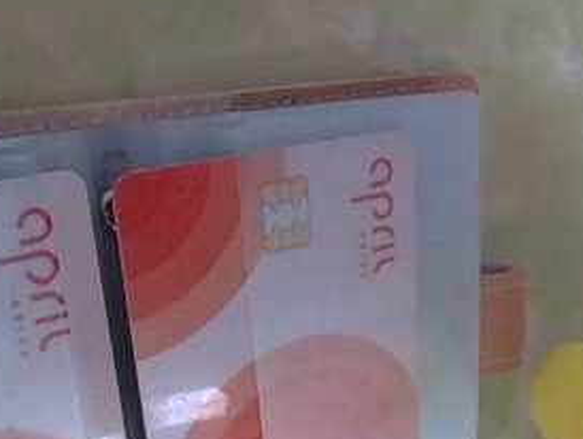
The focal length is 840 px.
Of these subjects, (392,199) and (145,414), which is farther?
(392,199)

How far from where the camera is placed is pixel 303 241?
13.5 centimetres

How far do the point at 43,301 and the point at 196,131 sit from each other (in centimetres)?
3.5

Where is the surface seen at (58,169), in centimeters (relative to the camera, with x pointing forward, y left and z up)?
(11.5, 3.1, 0.7)

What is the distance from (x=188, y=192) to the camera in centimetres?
12.3

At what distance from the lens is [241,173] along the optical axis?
0.127m

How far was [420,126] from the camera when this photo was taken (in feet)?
0.483

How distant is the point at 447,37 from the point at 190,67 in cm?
6.0

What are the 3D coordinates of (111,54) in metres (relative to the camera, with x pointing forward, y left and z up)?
(0.128, 0.027, 0.024)

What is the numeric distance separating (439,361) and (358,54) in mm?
59

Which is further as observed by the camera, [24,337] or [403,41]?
[403,41]

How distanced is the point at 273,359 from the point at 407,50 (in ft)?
0.222

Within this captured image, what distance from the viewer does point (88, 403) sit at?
0.120 meters

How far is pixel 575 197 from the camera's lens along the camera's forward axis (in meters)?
0.205

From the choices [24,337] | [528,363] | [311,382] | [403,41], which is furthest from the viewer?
[528,363]

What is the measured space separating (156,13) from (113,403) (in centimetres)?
5.9

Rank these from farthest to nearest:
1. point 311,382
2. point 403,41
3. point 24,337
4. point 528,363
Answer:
point 528,363 > point 403,41 > point 311,382 > point 24,337

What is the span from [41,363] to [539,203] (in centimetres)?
12.6

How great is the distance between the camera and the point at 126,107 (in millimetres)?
129

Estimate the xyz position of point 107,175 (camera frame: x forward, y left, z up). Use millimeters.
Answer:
(123, 26, 6)

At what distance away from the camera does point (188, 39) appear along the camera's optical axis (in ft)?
0.446

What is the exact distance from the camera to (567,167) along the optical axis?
20.2 centimetres
